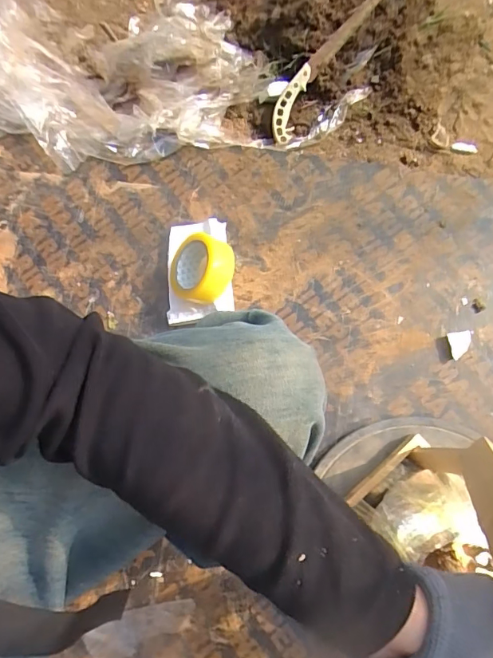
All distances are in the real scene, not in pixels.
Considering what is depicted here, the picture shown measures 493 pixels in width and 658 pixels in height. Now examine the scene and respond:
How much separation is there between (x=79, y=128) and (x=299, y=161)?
445 millimetres

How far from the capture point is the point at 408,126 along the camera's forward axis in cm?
101.6

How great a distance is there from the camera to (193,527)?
0.238 m

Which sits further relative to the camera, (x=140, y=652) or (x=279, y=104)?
(x=279, y=104)

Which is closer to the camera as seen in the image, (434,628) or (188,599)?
(434,628)

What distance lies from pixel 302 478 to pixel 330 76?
1.003m

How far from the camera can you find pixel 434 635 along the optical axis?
0.720 ft

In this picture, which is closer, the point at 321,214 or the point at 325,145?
the point at 321,214

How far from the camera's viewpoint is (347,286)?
83.4 centimetres

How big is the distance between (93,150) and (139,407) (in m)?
0.792

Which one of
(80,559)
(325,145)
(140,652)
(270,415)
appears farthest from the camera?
(325,145)

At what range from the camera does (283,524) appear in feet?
0.760

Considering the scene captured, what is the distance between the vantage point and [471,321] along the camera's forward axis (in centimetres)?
81.8

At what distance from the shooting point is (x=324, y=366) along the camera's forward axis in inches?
31.16

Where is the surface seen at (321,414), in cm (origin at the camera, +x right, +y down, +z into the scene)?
(5.2, 6.0, 31.6)

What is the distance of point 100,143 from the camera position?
88.8cm

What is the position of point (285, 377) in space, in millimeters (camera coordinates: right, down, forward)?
(25, 32, 292)

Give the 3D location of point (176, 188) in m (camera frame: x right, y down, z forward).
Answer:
(-0.135, -0.271, 0.879)

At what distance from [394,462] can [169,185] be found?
2.108 feet

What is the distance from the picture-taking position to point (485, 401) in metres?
0.785

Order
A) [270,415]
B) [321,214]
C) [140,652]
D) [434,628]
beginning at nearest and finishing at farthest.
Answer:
[434,628] → [270,415] → [140,652] → [321,214]

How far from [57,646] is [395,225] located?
818mm

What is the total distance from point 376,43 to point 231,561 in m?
1.237
